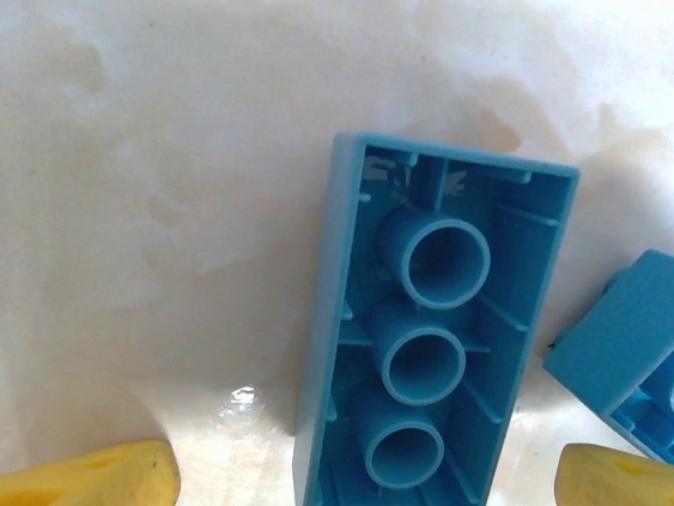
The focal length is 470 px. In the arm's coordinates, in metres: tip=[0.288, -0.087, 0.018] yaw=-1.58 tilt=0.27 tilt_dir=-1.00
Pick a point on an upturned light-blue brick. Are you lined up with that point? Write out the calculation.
Upturned light-blue brick: pixel (404, 409)
Spot straight below the gripper: (363, 464)
Offset right in the picture ≈ 0.005 m
Offset up in the picture ≈ 0.018 m
Picture right, in the arm's axes = (cos(yaw), sin(yaw)) = (cos(-1.58), sin(-1.58)) = (-0.009, -1.000)
Picture up, in the arm's axes = (-sin(yaw), cos(yaw)) = (1.000, -0.009)
Move = offset right × picture right + offset up × picture up = 0.005 × (-0.009, -1.000) + 0.018 × (1.000, -0.009) = (0.018, -0.005) m
Target = tip + move = (0.288, -0.087) + (0.018, -0.005) = (0.306, -0.092) m
Length of the move = √(0.018² + (-0.005)²) = 0.019 m
Lined up (within 0.02 m)? 0.019 < 0.02, so yes
